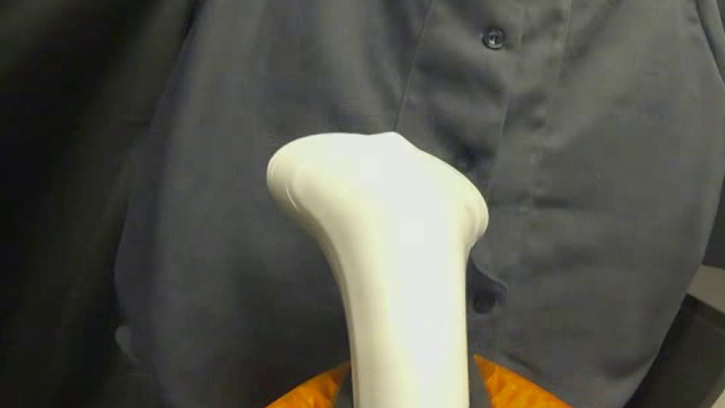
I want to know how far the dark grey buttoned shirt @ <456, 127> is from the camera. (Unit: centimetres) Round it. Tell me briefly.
Somewhere near 27 cm.
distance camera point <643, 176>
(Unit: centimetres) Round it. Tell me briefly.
27 cm, roughly.
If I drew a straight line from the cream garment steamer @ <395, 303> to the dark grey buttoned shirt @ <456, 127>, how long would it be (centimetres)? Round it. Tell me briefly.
Somewhere around 19 cm.
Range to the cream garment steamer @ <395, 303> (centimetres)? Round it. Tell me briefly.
Depth: 12 cm.
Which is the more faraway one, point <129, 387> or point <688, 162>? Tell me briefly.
Point <129, 387> is the farther one.
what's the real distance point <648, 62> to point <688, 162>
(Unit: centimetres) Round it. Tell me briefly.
Close to 10 cm.
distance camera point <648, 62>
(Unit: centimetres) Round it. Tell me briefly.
27 cm.
